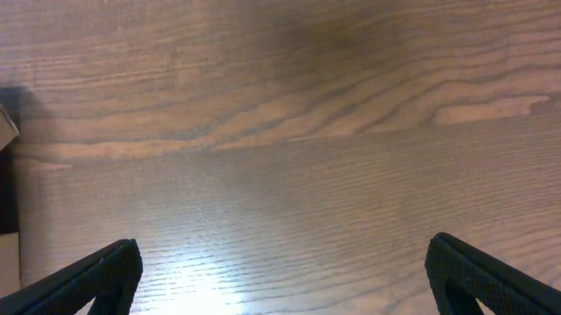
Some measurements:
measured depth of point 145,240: 276 millimeters
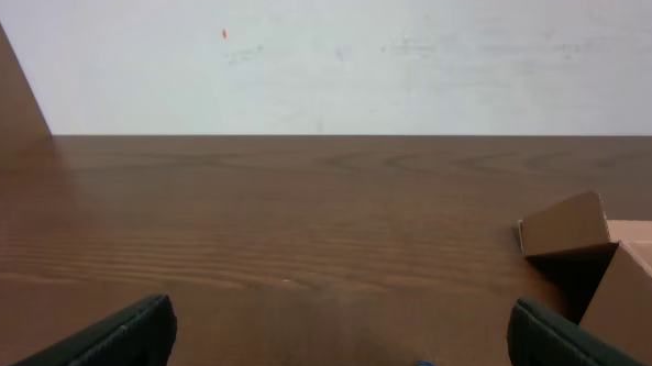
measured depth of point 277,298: 314 millimeters
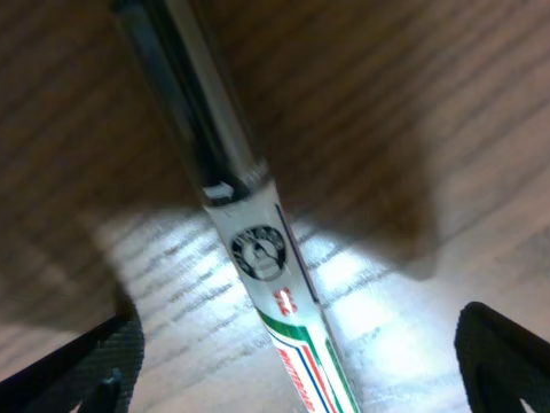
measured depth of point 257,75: 75 millimeters
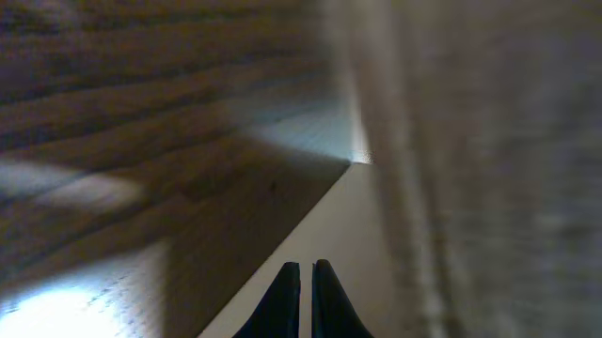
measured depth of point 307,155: 178 millimeters
